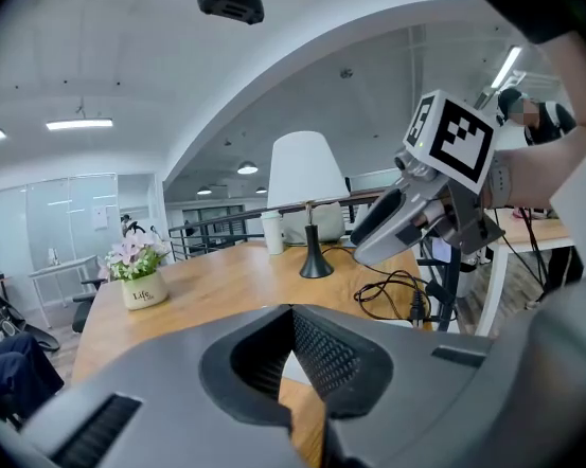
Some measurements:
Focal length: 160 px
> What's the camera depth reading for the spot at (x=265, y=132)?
I'd estimate 3.52 m.
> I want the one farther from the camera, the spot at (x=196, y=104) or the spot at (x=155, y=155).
The spot at (x=155, y=155).
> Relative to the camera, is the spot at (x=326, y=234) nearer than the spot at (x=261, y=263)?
no
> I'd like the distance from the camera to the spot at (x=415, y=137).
0.11 m or so.
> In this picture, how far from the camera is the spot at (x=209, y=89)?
The camera is 1.48 m from the spot at (x=209, y=89).
